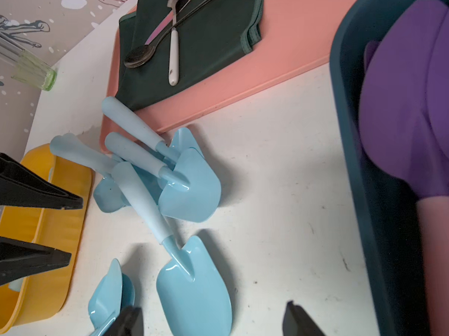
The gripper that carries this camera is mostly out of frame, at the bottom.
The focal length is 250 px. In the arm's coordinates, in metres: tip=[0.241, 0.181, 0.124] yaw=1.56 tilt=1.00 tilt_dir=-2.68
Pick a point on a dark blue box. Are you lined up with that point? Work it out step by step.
Dark blue box: pixel (351, 108)
Going straight down, the gripper lands at: (302, 301)
Offset right in the picture ≈ 0.058 m
Offset up in the picture ≈ 0.100 m
Picture right, in the arm's axes = (cos(yaw), sin(yaw)) = (cos(1.56), sin(1.56)) = (0.011, 1.000)
Picture up, in the arm's axes = (-sin(yaw), cos(yaw)) = (-1.000, 0.011)
Move = offset right · picture right + offset up · picture up = 0.058 · (0.011, 1.000) + 0.100 · (-1.000, 0.011) = (-0.099, 0.059) m
New position = tip + move = (0.241, 0.181) + (-0.099, 0.059) = (0.142, 0.240) m
Distance to move = √((-0.099)² + 0.059²) = 0.115 m
Lined up (within 0.02 m)? 0.115 ≥ 0.02, so no
